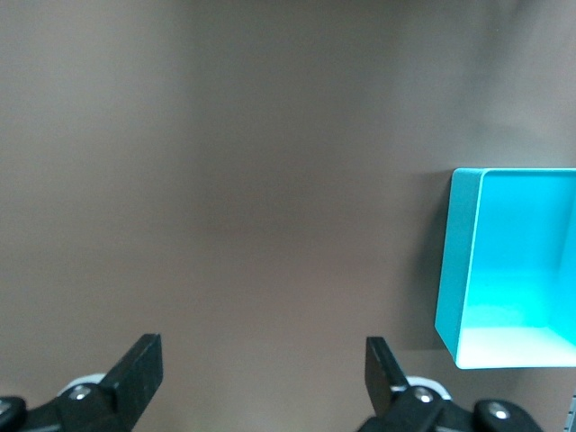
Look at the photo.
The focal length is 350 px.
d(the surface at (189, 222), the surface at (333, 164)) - 24.0 cm
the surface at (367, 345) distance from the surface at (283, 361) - 51.1 cm
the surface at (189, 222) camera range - 54.3 cm
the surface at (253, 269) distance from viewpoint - 56.7 cm
